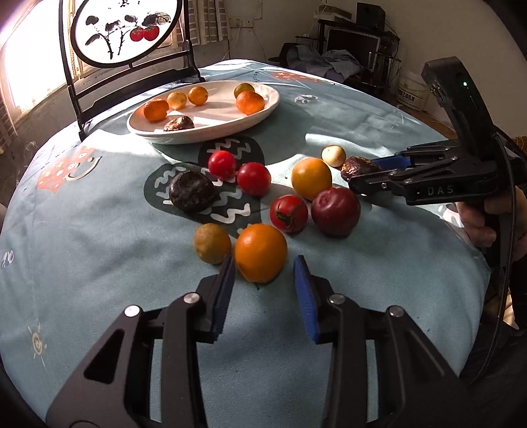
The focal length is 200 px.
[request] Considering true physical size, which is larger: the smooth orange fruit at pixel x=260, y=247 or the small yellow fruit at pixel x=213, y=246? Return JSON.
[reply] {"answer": "smooth orange fruit"}
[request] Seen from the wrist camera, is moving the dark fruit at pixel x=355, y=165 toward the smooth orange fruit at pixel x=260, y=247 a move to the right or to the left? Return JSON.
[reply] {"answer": "left"}
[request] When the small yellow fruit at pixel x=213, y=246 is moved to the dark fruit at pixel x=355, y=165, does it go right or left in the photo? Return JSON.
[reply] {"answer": "right"}
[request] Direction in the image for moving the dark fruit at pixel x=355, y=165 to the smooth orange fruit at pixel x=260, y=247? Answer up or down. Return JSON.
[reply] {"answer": "down"}
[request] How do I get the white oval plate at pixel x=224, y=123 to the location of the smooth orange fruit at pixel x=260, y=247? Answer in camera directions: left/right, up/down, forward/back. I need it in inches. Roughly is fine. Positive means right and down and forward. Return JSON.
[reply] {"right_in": 2, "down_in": 5, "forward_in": -4}
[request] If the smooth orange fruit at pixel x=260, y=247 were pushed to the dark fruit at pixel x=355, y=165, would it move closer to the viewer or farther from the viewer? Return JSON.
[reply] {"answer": "farther"}
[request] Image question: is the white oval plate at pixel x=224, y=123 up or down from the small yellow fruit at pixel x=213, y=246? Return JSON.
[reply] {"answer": "up"}
